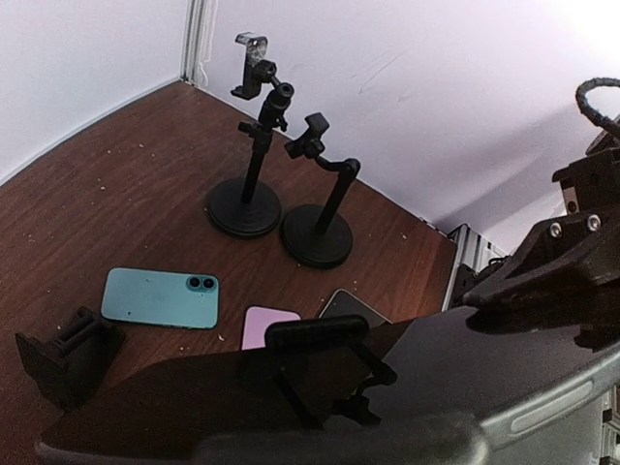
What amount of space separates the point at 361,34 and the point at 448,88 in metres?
0.177

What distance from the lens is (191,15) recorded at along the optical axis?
560mm

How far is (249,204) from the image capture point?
470 millimetres

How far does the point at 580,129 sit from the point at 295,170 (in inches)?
20.38

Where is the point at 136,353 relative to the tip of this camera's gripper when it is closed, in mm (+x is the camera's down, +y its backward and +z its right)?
(74, -226, -209)

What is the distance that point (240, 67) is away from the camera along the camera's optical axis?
25.09 inches

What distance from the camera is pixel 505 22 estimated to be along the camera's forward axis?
0.368m

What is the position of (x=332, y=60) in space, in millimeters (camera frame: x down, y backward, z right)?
(-340, -545, 27)

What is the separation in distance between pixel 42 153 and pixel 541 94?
0.862 meters

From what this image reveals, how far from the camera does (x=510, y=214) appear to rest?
1.901 ft

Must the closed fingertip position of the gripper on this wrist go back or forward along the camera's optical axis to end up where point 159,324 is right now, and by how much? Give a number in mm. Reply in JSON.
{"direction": "forward", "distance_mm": 250}

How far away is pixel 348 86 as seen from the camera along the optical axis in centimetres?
56.8

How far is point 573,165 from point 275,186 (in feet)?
1.499

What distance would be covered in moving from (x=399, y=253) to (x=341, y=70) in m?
0.352

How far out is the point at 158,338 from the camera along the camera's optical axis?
33.8 centimetres

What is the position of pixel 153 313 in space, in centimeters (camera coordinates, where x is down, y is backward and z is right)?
(8.4, -34.7, -19.5)

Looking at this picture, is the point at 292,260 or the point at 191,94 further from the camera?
the point at 191,94

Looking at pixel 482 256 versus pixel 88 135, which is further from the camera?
pixel 482 256

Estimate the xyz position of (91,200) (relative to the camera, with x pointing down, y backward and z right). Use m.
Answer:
(-0.063, -0.406, -0.340)

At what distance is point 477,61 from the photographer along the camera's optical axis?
0.431 meters

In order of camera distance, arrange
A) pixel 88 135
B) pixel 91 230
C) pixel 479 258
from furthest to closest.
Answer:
pixel 479 258 > pixel 88 135 > pixel 91 230

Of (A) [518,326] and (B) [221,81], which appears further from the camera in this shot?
(B) [221,81]

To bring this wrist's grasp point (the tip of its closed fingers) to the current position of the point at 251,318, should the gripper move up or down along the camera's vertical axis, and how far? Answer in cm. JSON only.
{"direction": "down", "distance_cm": 4.0}

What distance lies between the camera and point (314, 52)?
549mm

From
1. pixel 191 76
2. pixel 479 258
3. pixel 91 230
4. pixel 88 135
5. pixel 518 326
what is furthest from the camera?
pixel 191 76

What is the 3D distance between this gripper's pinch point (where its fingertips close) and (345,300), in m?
0.356

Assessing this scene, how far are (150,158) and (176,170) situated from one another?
0.190 ft
